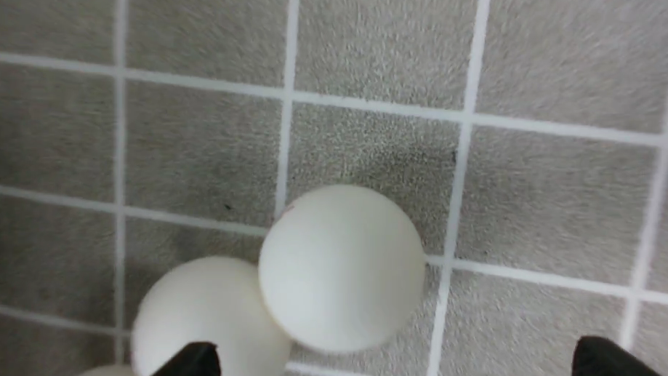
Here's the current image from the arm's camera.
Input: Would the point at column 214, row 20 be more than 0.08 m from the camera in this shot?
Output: Yes.
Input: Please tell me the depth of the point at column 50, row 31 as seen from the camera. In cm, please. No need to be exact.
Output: 19 cm.
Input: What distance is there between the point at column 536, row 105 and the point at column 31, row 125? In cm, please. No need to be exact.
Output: 14 cm.
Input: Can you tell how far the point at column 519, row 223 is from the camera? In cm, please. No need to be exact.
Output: 17 cm.
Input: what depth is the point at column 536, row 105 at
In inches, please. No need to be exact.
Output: 6 in.
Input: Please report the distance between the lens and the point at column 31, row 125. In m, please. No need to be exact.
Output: 0.20 m.
